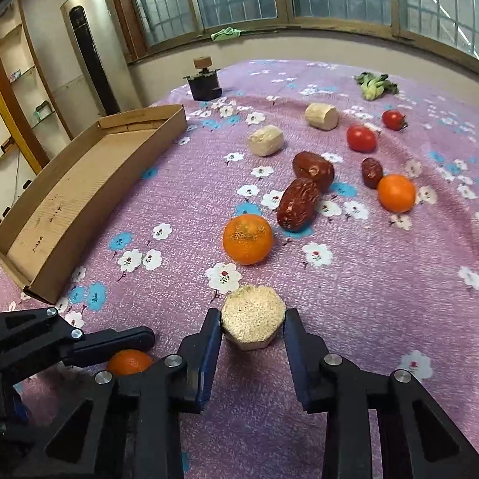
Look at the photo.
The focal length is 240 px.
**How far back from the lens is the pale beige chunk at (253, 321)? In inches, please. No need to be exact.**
4 inches.

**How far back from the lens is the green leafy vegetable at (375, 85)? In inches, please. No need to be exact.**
12 inches.

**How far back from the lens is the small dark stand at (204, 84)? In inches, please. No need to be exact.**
14 inches.

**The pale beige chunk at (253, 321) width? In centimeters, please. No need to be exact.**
3 centimeters.

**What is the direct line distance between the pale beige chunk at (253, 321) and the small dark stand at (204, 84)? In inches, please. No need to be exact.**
17 inches.

